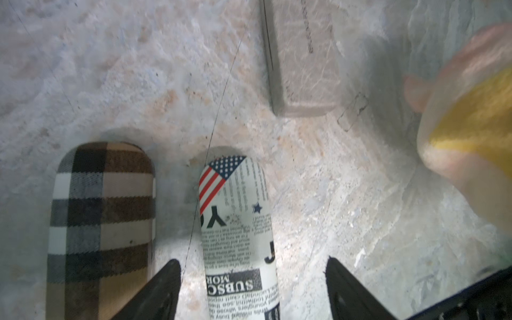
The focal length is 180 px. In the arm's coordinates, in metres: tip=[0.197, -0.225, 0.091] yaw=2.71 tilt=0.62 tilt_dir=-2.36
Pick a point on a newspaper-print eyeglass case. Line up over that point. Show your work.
Newspaper-print eyeglass case: at (235, 221)
Where the gripper would land: (236, 236)
Offset right in the image ≈ -0.001 m
Offset up in the image ≈ 0.012 m
Image right, in the arm's axes = (cos(yaw), sin(yaw)) = (cos(2.71), sin(2.71)) = (-0.908, 0.418)
Image up, in the arm's axes = (-sin(yaw), cos(yaw)) = (-0.418, -0.908)
Move = offset right * image right + offset up * image up = -0.001 * (-0.908, 0.418) + 0.012 * (-0.418, -0.908) = (-0.004, -0.011) m
Goal = tip + move = (0.197, -0.225) + (-0.004, -0.011) = (0.193, -0.236) m
Length of the move = sqrt((-0.004)^2 + (-0.011)^2) = 0.012 m
Lined up before moving (within 0.02 m)? 0.012 < 0.02, so yes
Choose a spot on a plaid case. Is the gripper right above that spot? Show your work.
Plaid case: at (102, 221)
Where the gripper would land: (236, 236)
Offset right in the image ≈ -0.093 m
Offset up in the image ≈ 0.017 m
Image right, in the arm's axes = (cos(yaw), sin(yaw)) = (cos(2.71), sin(2.71)) = (-0.908, 0.418)
Image up, in the arm's axes = (-sin(yaw), cos(yaw)) = (-0.418, -0.908)
Move = offset right * image right + offset up * image up = -0.093 * (-0.908, 0.418) + 0.017 * (-0.418, -0.908) = (0.077, -0.054) m
Goal = tip + move = (0.197, -0.225) + (0.077, -0.054) = (0.274, -0.279) m
Length of the move = sqrt(0.077^2 + (-0.054)^2) = 0.094 m
Lined up (within 0.02 m)? 0.094 >= 0.02, so no
